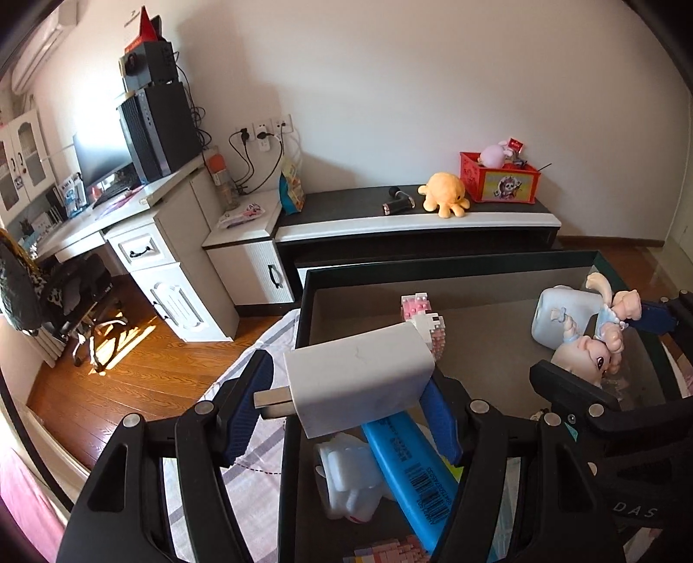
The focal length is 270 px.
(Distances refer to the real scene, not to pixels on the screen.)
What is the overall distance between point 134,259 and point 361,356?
104.4cm

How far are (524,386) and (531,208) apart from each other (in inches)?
43.76

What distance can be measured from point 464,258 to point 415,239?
2.633ft

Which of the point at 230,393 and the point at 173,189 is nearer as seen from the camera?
the point at 230,393

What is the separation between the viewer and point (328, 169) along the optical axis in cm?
112.3

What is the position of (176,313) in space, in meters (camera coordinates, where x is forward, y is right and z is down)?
(0.994, -0.710, 0.124)

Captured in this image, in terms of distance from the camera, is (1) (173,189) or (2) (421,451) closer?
(2) (421,451)

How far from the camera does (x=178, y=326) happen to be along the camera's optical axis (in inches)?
41.64

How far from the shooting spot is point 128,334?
1.23m

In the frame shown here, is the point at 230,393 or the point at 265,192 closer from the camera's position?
the point at 230,393

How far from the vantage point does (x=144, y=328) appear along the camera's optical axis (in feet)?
4.11

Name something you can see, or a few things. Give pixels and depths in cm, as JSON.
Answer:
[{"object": "dark tray", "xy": [433, 269], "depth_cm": 19.0}, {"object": "blue highlighter", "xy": [412, 472], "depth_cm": 8.5}, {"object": "white charger", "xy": [360, 386], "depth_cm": 8.1}]

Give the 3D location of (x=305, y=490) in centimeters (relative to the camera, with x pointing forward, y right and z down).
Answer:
(9.9, -1.7, 9.9)

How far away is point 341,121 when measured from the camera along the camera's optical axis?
973mm

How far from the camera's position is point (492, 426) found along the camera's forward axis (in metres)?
0.06

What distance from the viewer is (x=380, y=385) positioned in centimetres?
8.3

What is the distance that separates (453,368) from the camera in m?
0.18

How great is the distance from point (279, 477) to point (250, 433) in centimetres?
8.9
